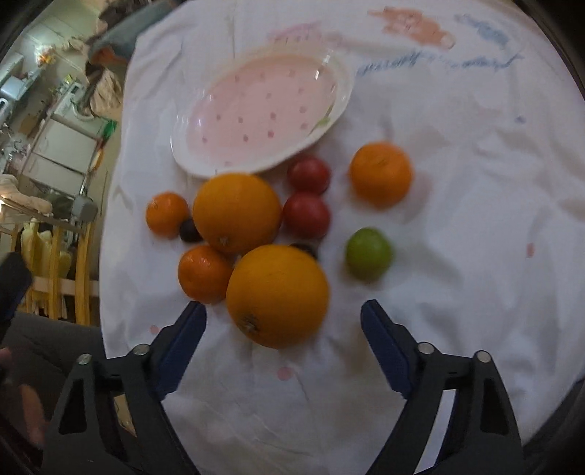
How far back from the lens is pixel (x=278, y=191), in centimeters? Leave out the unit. 17.3
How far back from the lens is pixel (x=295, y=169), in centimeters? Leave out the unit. 15.5
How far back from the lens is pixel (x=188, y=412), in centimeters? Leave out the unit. 13.0
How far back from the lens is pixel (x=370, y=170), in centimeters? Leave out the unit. 12.6
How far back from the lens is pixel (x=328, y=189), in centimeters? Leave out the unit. 16.0
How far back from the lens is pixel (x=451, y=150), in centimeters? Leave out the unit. 12.1
